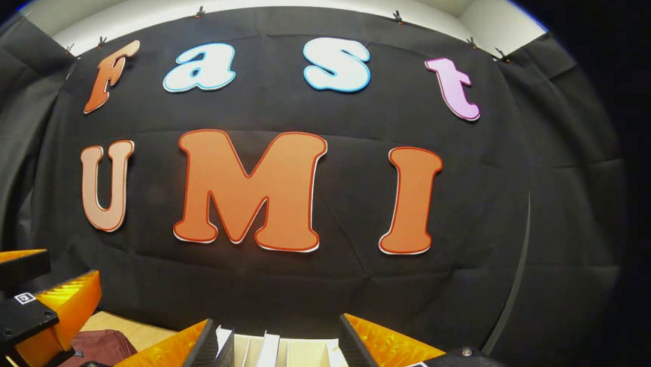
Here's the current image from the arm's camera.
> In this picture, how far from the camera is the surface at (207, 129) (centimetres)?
It's 53.7 centimetres away.
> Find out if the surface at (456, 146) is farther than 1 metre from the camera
No
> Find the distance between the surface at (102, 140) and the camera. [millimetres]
About 500 millimetres from the camera.
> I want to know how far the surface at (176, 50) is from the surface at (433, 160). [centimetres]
They're about 85.7 centimetres apart.
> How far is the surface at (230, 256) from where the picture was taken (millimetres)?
The surface at (230, 256) sits about 530 millimetres away.
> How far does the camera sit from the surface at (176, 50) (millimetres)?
Its depth is about 575 millimetres.
